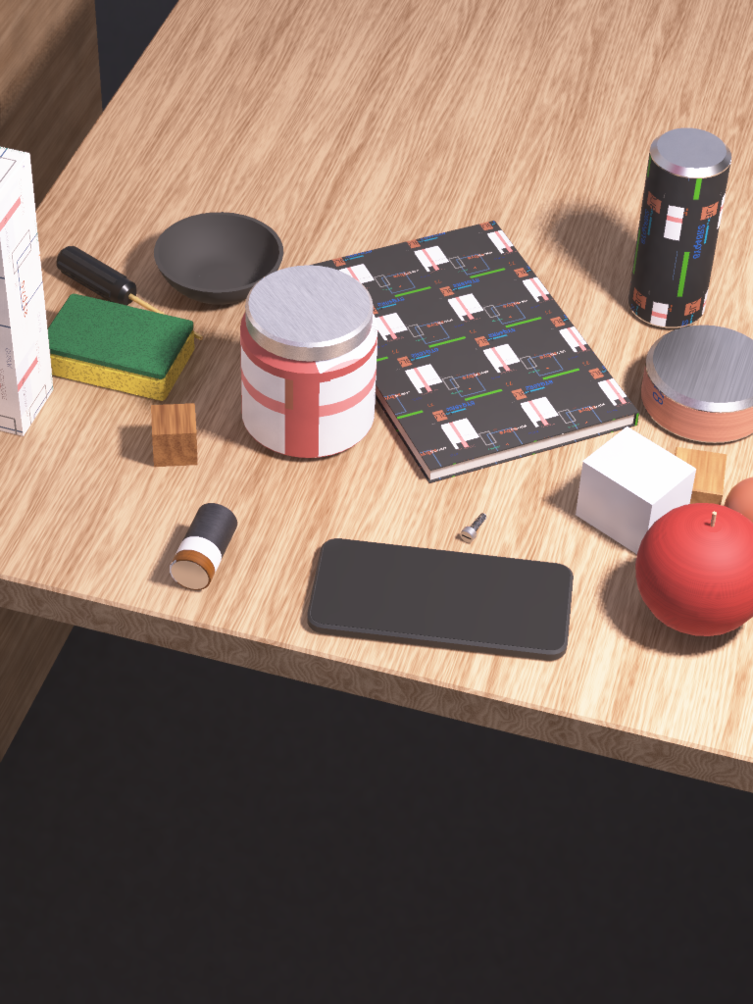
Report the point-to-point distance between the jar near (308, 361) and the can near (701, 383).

Roughly 0.9 ft.

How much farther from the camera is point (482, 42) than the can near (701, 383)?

1.1 ft, approximately.

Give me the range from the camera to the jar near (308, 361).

The depth is 4.3 ft.

